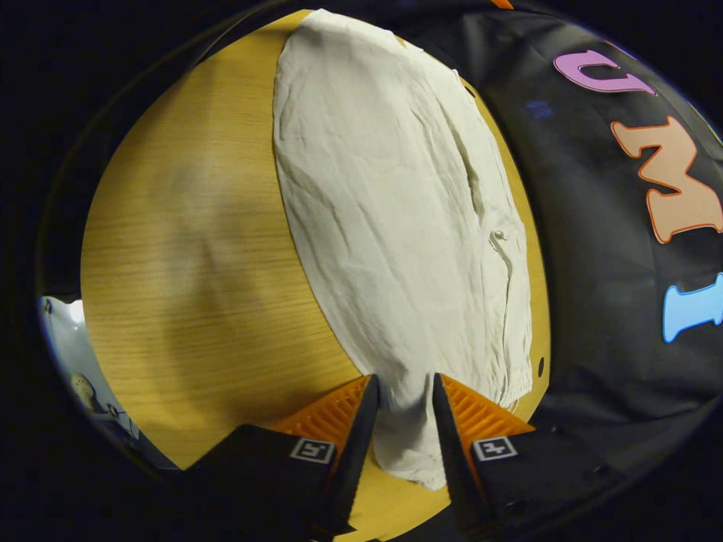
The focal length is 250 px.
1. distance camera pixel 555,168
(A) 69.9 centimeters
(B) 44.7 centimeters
B
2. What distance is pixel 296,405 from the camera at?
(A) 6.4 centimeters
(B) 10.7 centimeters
B
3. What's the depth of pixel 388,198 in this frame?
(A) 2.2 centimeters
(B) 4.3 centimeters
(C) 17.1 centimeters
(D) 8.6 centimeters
C
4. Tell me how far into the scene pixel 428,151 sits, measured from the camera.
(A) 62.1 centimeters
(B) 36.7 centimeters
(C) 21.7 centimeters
C
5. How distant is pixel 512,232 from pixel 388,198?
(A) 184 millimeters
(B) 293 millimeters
B
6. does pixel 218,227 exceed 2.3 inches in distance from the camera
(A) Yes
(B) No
A
